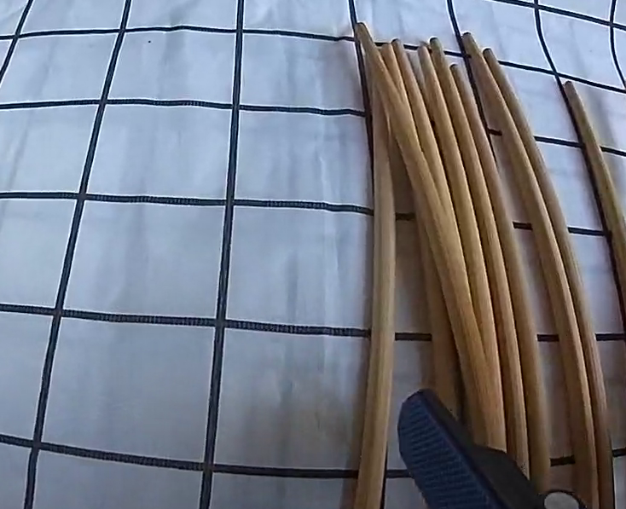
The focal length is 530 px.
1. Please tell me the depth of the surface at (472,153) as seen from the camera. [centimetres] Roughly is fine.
17
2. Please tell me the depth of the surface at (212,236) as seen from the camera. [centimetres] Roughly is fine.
15
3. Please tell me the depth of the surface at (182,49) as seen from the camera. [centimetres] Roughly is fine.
18
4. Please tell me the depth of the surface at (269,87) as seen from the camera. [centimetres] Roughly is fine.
18
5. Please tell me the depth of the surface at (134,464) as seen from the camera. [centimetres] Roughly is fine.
12
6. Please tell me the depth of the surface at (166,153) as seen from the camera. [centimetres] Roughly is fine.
16
